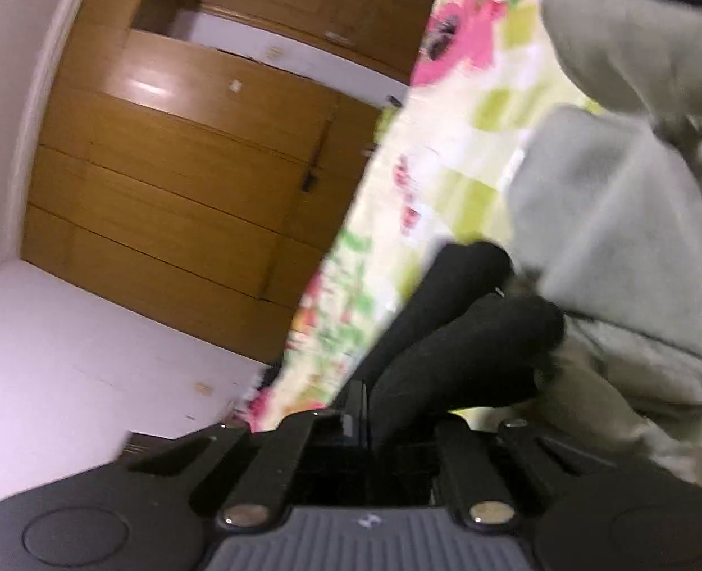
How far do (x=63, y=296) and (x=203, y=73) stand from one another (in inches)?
68.84

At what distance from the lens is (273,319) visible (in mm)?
2650

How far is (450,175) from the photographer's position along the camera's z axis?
49.5 cm

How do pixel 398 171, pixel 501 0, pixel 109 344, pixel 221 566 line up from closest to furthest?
pixel 221 566, pixel 501 0, pixel 398 171, pixel 109 344

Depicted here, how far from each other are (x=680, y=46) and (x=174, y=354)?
273.4 cm

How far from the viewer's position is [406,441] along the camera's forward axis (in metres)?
0.095

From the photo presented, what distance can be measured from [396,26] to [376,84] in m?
0.456

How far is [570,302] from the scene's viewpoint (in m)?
0.168

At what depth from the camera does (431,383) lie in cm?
9.9

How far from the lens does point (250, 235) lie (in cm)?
243.6

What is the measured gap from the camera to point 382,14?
8.057ft

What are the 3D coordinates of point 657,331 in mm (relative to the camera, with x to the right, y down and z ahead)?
(117, 17, 129)

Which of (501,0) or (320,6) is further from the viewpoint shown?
(320,6)

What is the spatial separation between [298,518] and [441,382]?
2.11 inches

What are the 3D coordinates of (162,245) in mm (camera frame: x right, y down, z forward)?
(-1189, -256, 2450)

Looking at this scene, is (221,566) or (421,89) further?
(421,89)

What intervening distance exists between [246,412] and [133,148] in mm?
1677

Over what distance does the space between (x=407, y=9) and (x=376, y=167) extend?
2172 mm

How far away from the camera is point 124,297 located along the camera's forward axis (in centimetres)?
258.8

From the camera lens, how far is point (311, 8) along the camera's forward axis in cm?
242.1

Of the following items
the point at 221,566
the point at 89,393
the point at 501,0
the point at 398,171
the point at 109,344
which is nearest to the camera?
the point at 221,566

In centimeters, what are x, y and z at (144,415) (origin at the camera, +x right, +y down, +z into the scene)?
(-108.5, 66.4, 192.9)

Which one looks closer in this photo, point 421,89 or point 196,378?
point 421,89
